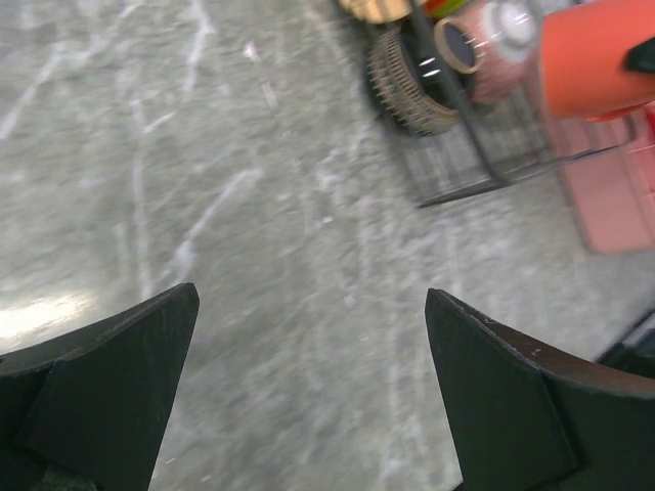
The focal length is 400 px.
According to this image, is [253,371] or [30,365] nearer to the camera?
[30,365]

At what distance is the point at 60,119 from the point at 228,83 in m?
0.127

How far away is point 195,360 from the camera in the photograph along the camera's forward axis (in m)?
0.270

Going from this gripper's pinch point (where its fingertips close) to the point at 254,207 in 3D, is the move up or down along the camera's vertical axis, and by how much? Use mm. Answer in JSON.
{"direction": "up", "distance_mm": 50}

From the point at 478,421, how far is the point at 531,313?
392 millimetres

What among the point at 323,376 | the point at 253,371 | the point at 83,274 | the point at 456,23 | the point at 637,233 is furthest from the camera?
the point at 637,233

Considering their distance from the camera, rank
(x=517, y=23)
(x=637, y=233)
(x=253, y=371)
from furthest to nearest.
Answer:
(x=637, y=233), (x=517, y=23), (x=253, y=371)

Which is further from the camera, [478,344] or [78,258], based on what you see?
[78,258]

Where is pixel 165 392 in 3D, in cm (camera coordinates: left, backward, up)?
(4.9, -12.2, -4.4)

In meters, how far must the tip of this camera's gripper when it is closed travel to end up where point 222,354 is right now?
0.157

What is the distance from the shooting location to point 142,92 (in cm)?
29.4

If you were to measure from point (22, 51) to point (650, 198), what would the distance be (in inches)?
23.45

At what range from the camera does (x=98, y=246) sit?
0.258 meters

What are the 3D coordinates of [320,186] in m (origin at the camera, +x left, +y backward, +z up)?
(0.005, -0.348, 0.053)

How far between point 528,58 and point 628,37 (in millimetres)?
174

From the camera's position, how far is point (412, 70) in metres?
0.338

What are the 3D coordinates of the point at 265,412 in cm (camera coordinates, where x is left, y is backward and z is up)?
(4.3, -28.4, -11.7)

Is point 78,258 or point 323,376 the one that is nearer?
point 78,258

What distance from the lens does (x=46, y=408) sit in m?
0.071

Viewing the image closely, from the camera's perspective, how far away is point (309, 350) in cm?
31.0

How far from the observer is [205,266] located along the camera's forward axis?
0.287 meters

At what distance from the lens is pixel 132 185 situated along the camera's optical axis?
27.6cm

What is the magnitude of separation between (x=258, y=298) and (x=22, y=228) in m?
0.155

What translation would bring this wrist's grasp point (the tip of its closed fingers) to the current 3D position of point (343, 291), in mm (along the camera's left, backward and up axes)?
(-20, -186, -18)

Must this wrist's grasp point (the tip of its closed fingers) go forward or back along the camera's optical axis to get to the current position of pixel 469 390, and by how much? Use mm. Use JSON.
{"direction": "back", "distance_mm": 46}

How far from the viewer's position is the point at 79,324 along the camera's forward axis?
0.800 ft

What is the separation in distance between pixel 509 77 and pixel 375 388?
344 mm
